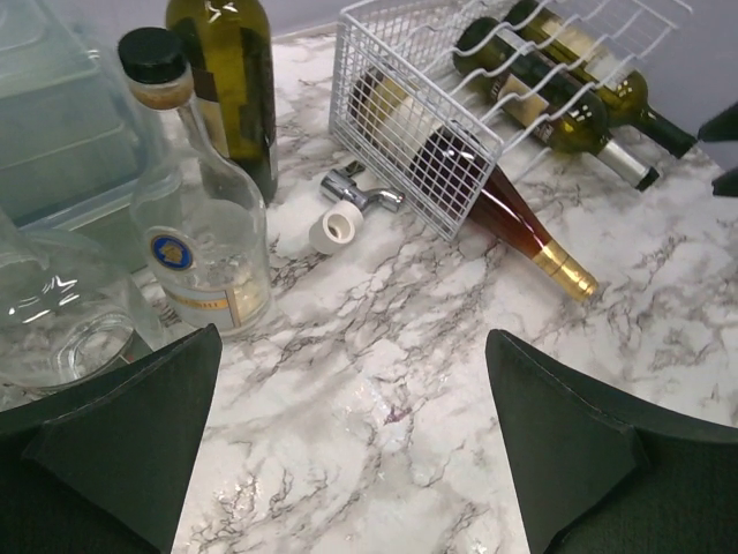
Is the gold cap @ (x=555, y=260) lost if only the left half of the frame is kept? -> yes
Counting objects from the left edge of the photo, would the gold cap @ (x=555, y=260) be counted before the black cap @ (x=150, y=51)? -> no
If this photo were flipped upside down, would the black cap @ (x=150, y=51) appear above the gold cap @ (x=555, y=260)? -> no
Sorting by position in the frame with the highest in the image listed first, which of the gold cap @ (x=555, y=260) or the black cap @ (x=150, y=51) comes first? -> the black cap
Does the left side of the frame lie nearer to the black cap @ (x=150, y=51) than the right side does? -> yes
Would the gold cap @ (x=555, y=260) need a longer hook than the black cap @ (x=150, y=51) to pull it in to the camera? -> yes
